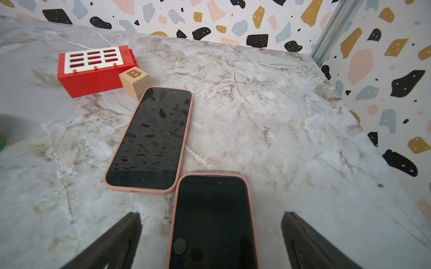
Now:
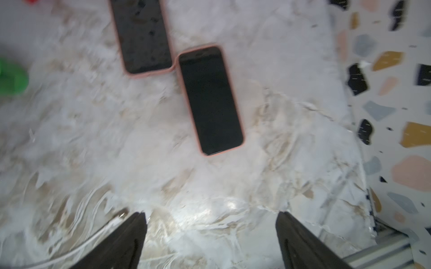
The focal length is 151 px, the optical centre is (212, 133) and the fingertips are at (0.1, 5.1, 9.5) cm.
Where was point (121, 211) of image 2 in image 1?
out of view
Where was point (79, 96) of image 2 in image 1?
[25, 194]
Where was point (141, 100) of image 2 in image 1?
[101, 227]
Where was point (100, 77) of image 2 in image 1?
[74, 175]
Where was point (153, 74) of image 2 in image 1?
[140, 191]
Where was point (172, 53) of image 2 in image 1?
[179, 171]
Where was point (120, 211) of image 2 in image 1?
out of view
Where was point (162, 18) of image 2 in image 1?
[184, 132]
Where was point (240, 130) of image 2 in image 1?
out of view
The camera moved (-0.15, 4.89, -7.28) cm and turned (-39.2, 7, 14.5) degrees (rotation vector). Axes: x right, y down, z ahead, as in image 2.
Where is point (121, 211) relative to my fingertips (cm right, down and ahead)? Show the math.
In image 1: out of view, so can't triangulate
Estimated depth ≈ 21.7 cm
Right of the camera ≈ -13.1 cm
Down from the camera ≈ 10.5 cm
Offset = (right, down, depth) − fingertips = (-13.1, 10.5, 21.7) − (0.1, 5.1, 9.5) = (-13.2, 5.4, 12.2) cm
If I closed now, would that point be between the fingertips? no
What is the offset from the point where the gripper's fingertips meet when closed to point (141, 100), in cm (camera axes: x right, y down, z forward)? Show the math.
In image 1: (101, 227)
Lens distortion: small, but non-square pixels can throw off triangulation
Estimated depth ≈ 22.3 cm
Right of the camera ≈ -10.4 cm
Down from the camera ≈ -4.6 cm
Offset = (right, down, depth) − fingertips = (-10.4, -4.6, 22.3) − (0.1, 5.1, 9.5) = (-10.5, -9.7, 12.8) cm
If I closed now, would that point be between the fingertips? no
